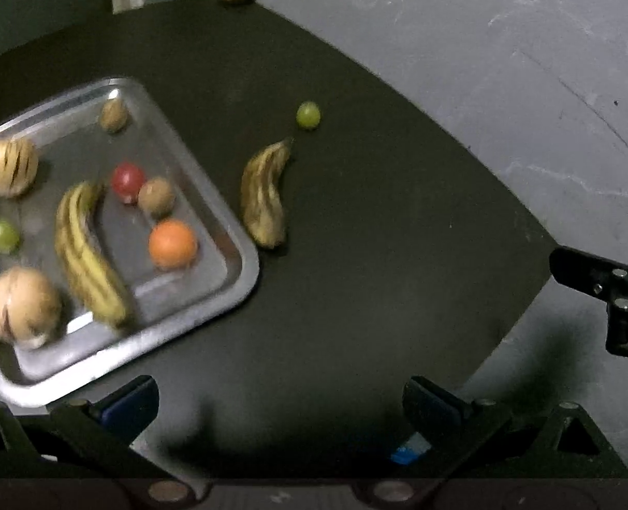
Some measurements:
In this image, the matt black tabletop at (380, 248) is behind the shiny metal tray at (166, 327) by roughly 3.4 inches.
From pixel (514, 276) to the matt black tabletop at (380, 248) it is 5.5 inches.
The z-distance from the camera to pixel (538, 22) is 11.1 inches.
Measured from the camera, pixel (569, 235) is 14.4 inches away.
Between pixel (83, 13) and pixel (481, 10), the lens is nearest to pixel (481, 10).
